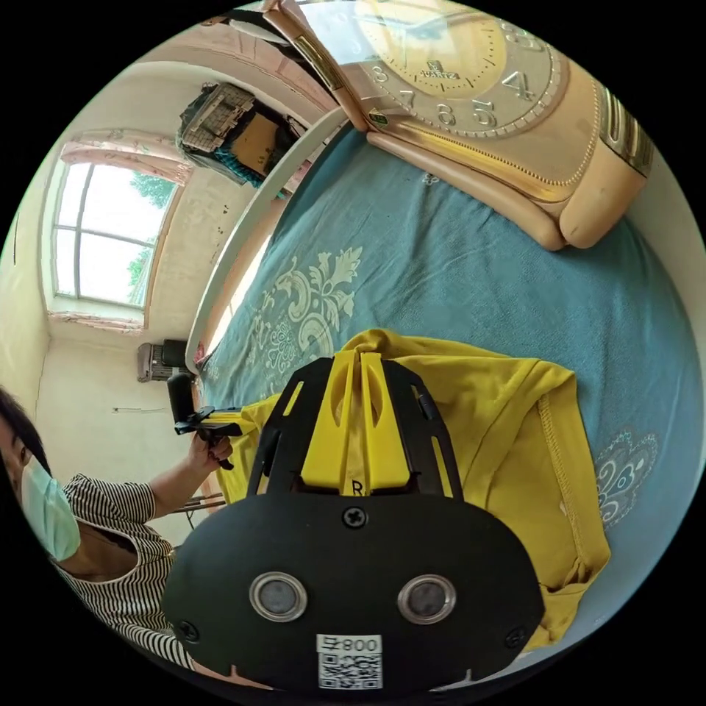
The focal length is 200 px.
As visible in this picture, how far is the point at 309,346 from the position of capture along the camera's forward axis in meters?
0.32

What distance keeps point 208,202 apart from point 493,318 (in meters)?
2.93

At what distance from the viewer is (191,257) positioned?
6.825ft

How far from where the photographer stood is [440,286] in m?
0.20

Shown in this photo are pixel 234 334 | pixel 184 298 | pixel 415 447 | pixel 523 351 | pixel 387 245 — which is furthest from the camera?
pixel 184 298

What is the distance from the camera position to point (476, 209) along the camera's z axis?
168 millimetres

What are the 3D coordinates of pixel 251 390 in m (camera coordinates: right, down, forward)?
(-0.242, 0.076, 0.437)

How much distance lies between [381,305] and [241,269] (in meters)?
2.67

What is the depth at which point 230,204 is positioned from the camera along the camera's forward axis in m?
1.77

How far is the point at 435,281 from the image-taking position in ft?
0.65

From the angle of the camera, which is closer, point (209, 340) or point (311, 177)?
point (311, 177)

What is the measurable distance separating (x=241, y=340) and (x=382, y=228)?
428 millimetres

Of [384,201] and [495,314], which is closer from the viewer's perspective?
[495,314]

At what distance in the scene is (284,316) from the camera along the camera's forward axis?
368 millimetres

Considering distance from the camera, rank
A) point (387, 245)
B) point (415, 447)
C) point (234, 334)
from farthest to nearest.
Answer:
point (234, 334), point (387, 245), point (415, 447)

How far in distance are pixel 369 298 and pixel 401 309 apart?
0.159 ft

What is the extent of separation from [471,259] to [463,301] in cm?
4.5

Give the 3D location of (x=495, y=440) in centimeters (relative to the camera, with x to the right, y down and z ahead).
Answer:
(12.2, 7.2, 14.7)

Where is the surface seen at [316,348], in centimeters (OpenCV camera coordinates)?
(-6.0, -1.5, 31.2)

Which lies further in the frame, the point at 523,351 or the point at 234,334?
the point at 234,334

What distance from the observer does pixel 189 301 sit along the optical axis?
2.62 metres

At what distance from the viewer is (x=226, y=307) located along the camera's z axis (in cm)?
240.1

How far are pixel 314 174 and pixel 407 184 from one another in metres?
0.22
